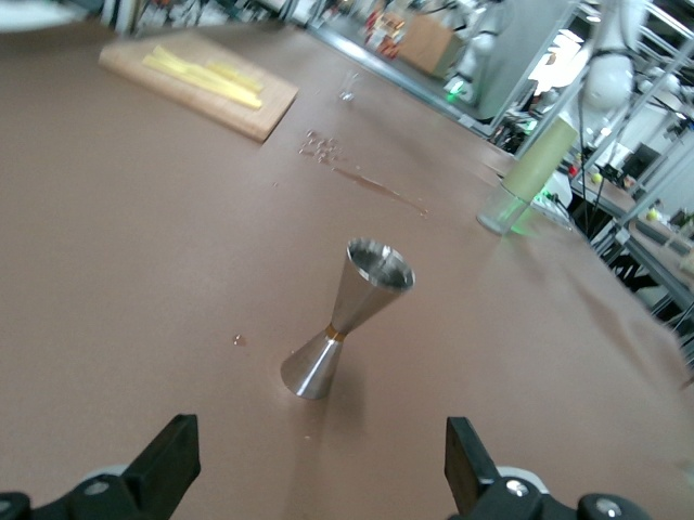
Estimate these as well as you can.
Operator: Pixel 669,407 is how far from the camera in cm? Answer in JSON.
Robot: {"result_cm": 59.7}
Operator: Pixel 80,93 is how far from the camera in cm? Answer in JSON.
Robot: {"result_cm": 47.6}
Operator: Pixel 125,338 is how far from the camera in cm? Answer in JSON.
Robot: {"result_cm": 26.7}
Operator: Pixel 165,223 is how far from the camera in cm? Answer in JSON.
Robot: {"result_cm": 37.4}
